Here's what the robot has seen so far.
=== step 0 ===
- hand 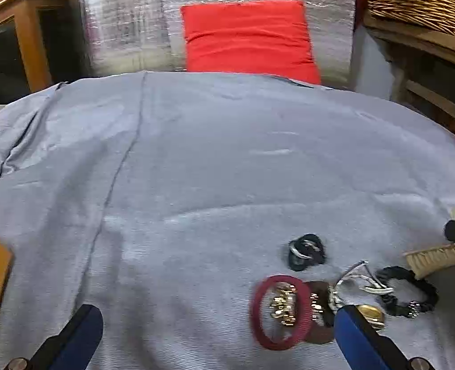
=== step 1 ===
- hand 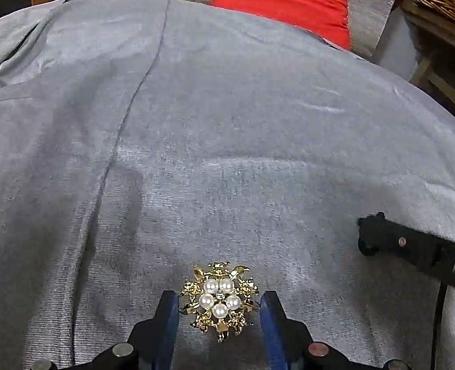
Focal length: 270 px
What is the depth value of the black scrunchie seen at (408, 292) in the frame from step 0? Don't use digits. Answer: One hundred eighty millimetres.
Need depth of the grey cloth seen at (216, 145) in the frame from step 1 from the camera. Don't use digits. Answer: Two hundred thirty-one millimetres.
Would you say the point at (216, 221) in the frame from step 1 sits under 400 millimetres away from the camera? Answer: Yes.
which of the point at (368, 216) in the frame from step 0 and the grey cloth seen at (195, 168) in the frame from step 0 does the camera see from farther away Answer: The grey cloth seen at (195, 168) in the frame from step 0.
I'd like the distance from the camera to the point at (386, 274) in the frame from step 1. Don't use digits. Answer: One hundred sixty millimetres.
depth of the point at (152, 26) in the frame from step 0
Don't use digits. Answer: Eight hundred thirty-six millimetres.
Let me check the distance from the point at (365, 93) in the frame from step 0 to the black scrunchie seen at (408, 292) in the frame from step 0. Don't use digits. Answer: One thousand fifty-seven millimetres.
